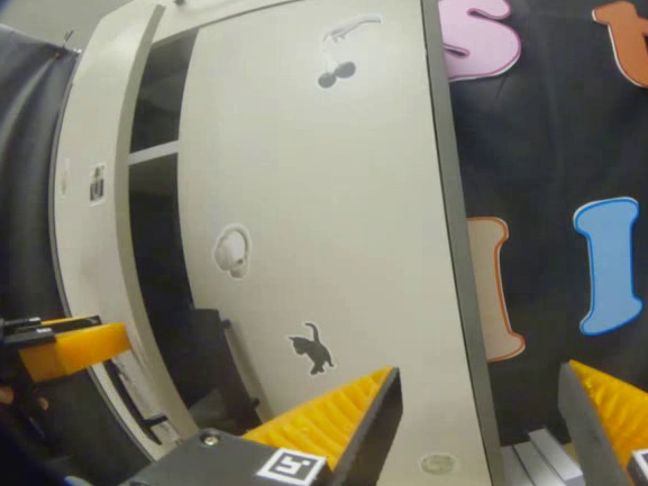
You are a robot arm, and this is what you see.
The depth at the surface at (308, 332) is 11.9 inches.
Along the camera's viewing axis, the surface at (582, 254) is 19.1 inches out.
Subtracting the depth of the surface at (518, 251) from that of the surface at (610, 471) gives -18.0 inches.
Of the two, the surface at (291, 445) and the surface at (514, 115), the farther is the surface at (514, 115).
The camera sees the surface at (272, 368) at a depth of 12.5 inches.
